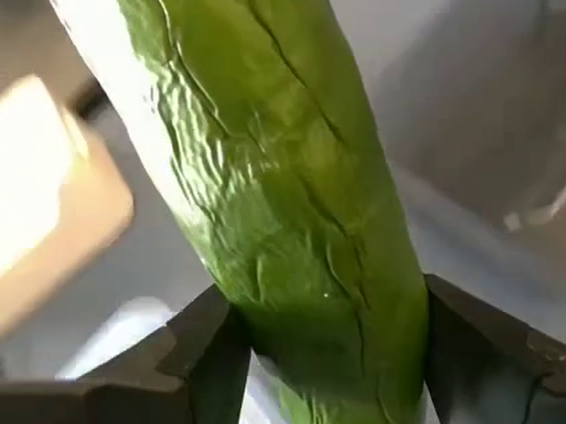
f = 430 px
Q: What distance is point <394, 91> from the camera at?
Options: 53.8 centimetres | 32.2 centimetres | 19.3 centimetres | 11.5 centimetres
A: 32.2 centimetres
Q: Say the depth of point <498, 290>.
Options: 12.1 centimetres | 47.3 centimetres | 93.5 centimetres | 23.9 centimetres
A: 23.9 centimetres
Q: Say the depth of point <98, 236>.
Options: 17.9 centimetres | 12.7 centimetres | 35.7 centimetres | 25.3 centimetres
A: 35.7 centimetres
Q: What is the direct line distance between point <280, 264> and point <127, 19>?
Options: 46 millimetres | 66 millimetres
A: 46 millimetres
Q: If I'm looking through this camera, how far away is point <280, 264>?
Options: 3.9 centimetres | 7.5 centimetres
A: 7.5 centimetres
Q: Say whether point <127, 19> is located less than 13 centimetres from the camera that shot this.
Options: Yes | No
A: Yes
